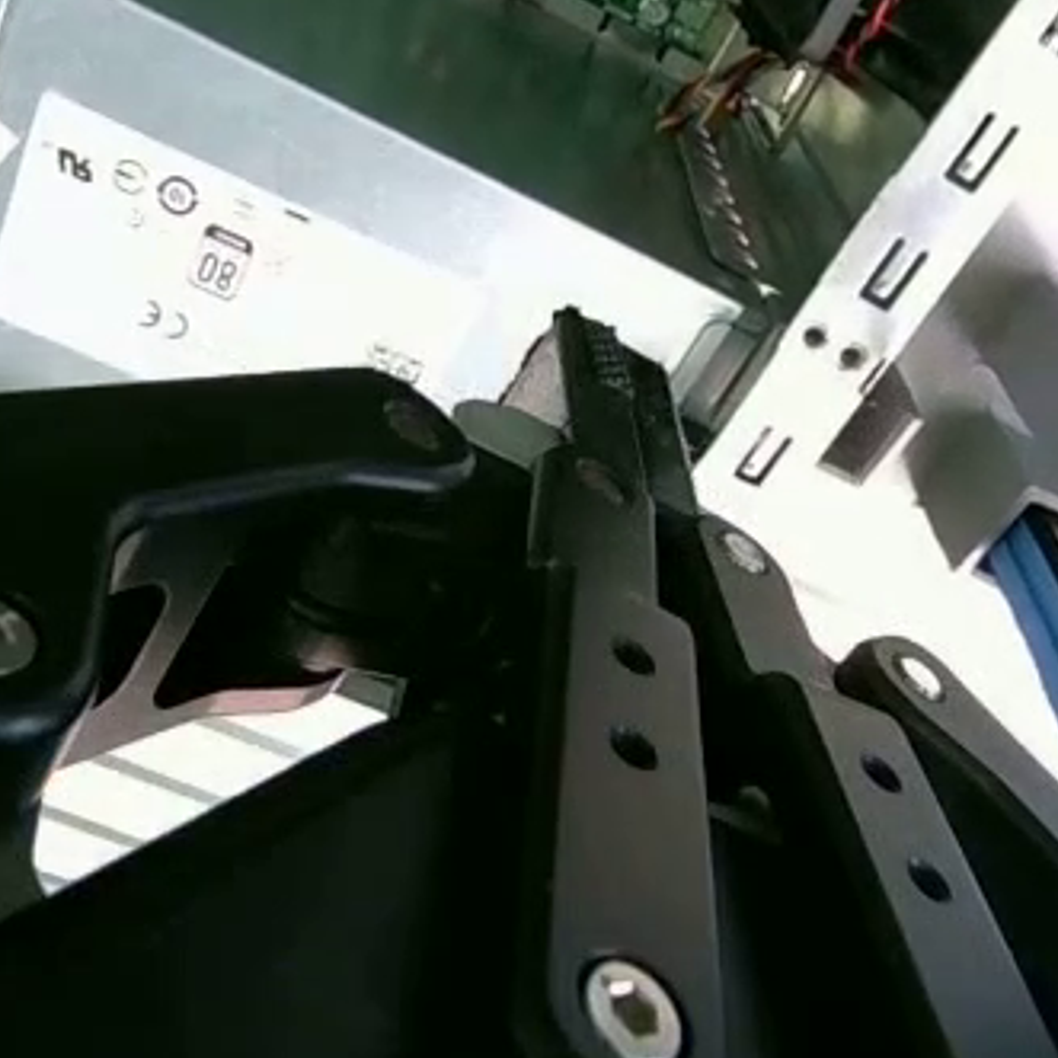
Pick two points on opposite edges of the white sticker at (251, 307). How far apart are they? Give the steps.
Physical size ≈ 7.6 cm
Edge pixels: (11, 199), (424, 386)
Size in pixels = sqrt((424 - 11)^2 + (386 - 199)^2) = 453 px
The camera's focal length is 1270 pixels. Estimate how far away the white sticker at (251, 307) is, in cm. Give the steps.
Distance from the camera = focal length * physical size / size in pixels = 1270 * 7.6 / 453 = 21.3 cm
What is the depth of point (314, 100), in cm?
19.9
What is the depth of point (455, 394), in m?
0.23
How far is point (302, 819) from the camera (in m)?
0.08
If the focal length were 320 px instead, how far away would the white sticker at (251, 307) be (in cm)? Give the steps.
Distance from the camera = focal length * physical size / size in pixels = 320 * 7.6 / 453 = 5.4 cm
